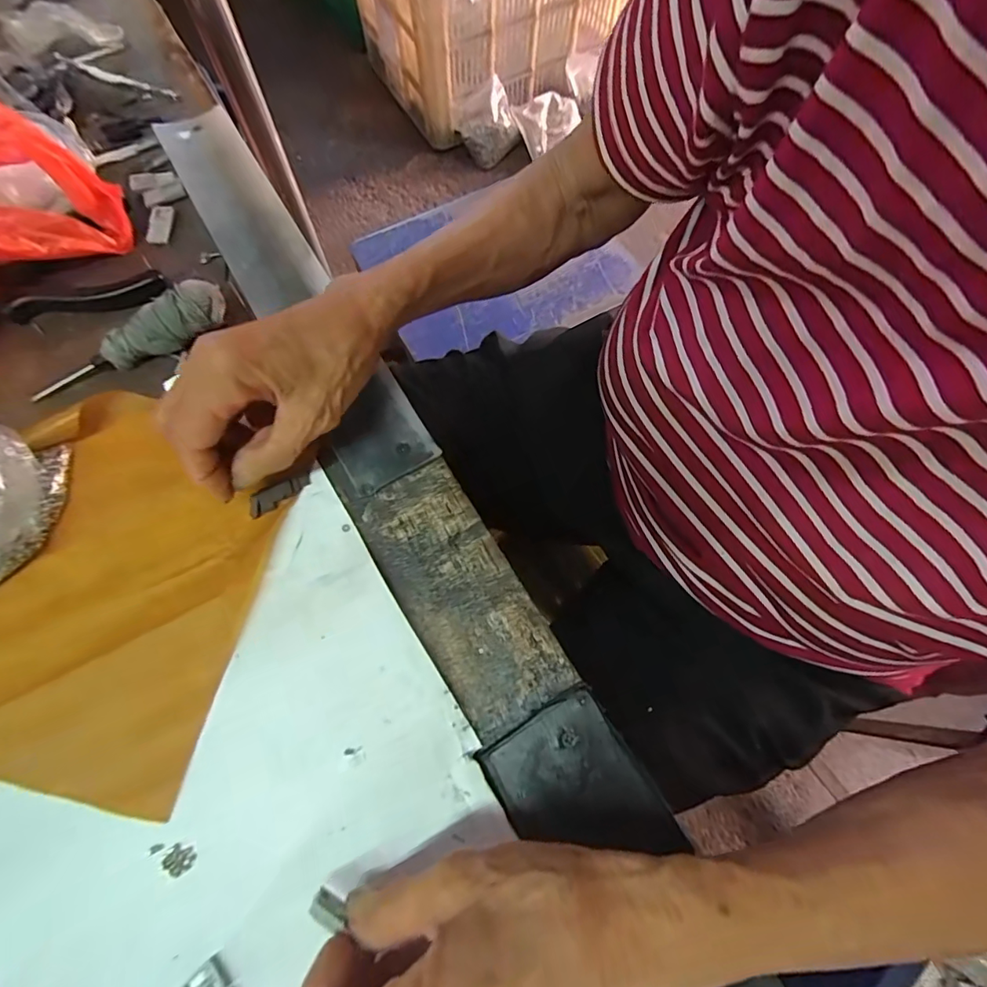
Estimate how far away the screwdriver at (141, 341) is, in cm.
28.7
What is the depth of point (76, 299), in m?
0.30
